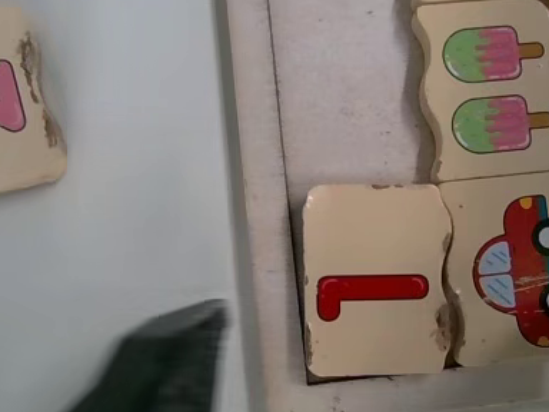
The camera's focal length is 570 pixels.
Relative to the camera, the spot at pixel 338,233 sits at a depth of 10.7 centimetres.
The depth of the spot at pixel 253,339 is 10.9 centimetres.
The spot at pixel 322,205 has a depth from the camera of 10.7 centimetres.
Judging by eye, the spot at pixel 352,189 is 10.7 centimetres from the camera.
The range from the camera to the spot at pixel 36,218 is 11.5 centimetres.
In this image, the depth of the spot at pixel 492,133 is roughly 10.8 centimetres.
The distance from the camera to the spot at pixel 533,345 is 10.2 centimetres.
